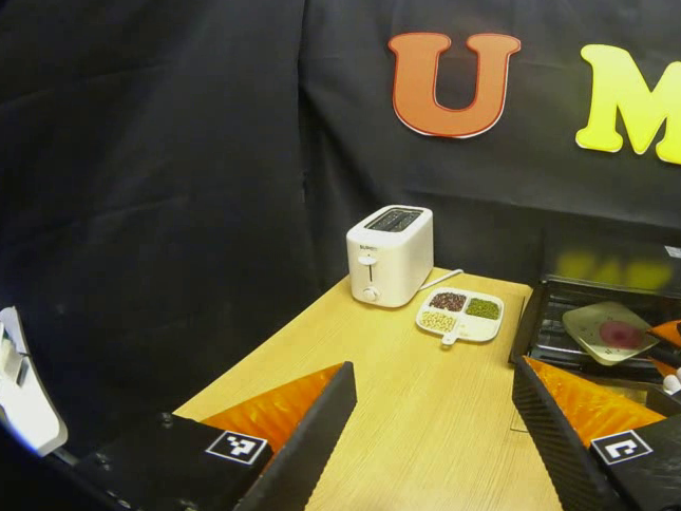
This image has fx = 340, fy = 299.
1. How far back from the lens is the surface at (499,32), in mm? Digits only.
524
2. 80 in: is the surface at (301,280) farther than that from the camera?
No.
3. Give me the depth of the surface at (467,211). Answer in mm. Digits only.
707
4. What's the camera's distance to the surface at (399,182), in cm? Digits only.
75.4
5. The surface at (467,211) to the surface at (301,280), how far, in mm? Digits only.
490
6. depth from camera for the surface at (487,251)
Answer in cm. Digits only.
71.9
